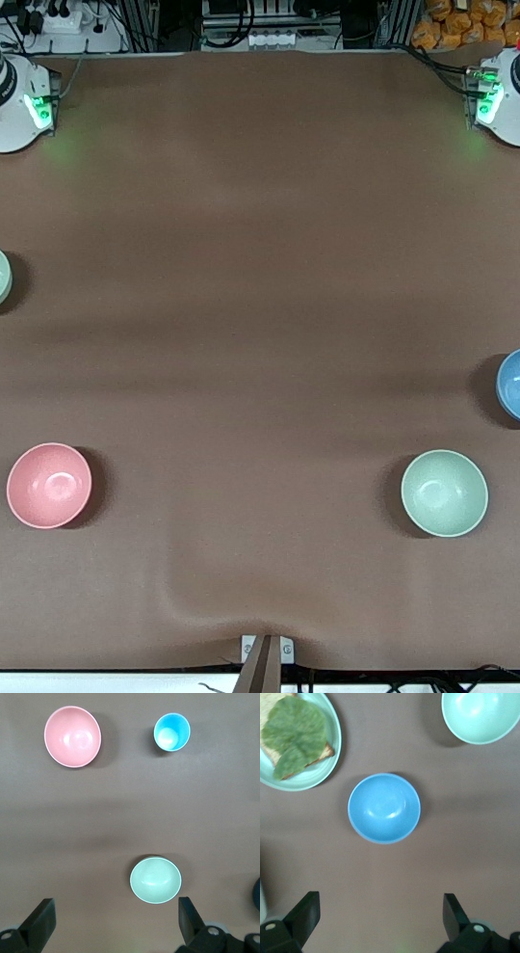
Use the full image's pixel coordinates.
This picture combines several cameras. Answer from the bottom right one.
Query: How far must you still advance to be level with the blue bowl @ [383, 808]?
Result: 27.8 cm
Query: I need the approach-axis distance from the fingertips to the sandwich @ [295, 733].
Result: 21.8 cm
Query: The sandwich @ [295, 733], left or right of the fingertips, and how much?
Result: 16.5 cm left
